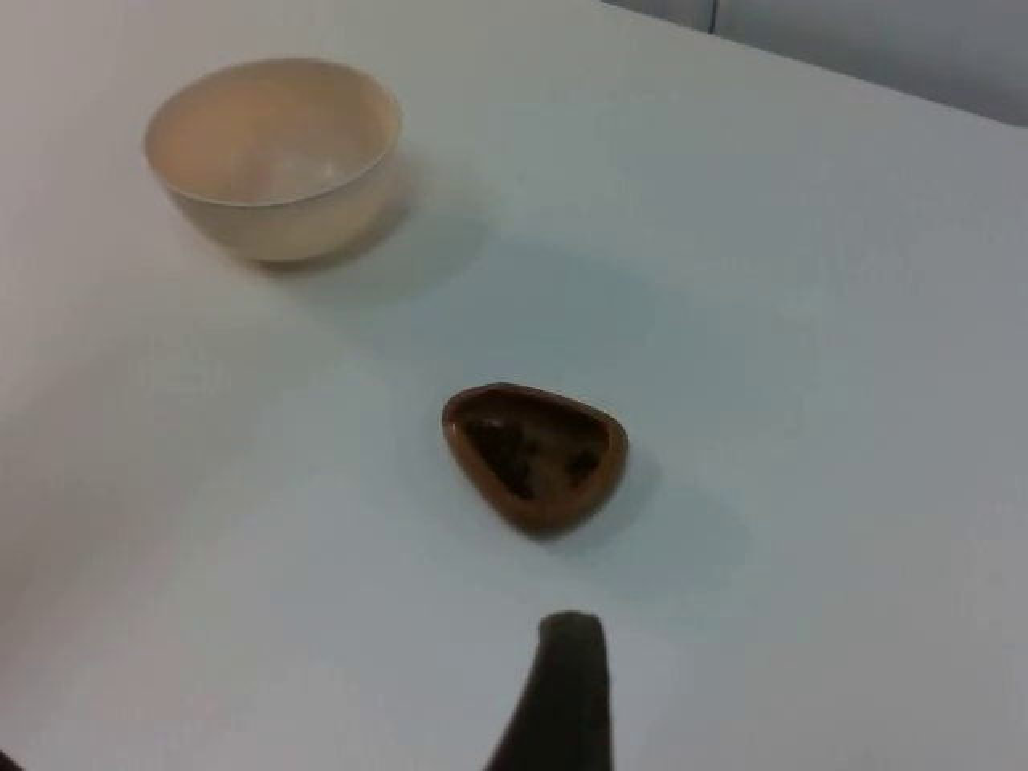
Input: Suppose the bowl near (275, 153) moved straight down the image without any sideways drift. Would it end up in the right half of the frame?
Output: no
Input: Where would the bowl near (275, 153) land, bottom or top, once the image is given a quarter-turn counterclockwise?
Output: bottom
